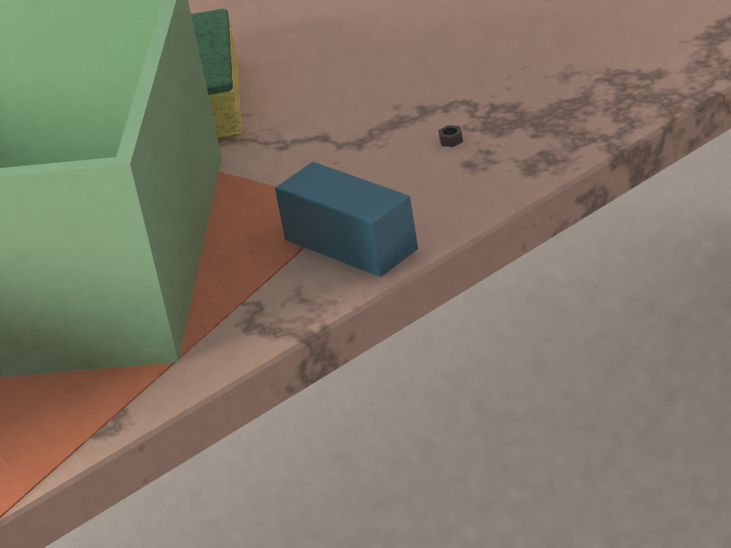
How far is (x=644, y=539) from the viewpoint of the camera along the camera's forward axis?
1.88 meters

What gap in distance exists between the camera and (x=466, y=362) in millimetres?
2139

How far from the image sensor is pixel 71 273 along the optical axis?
101.0 centimetres

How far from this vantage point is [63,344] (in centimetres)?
103.6

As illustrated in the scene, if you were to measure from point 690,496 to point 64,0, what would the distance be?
98.4 cm

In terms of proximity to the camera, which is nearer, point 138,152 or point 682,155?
point 138,152

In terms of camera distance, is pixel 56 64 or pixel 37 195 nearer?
pixel 37 195

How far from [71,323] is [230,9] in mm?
398

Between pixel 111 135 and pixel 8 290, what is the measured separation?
19.4 centimetres

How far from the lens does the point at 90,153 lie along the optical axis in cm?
119.6

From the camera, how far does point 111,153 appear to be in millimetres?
1195

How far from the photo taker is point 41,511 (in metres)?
0.97

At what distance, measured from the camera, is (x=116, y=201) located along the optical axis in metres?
0.98

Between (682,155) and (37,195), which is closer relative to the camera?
(37,195)

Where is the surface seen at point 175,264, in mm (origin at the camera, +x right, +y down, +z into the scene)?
(-99, -5, 1053)

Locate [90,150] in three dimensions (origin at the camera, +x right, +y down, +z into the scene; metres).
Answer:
(-0.163, -0.073, 1.195)
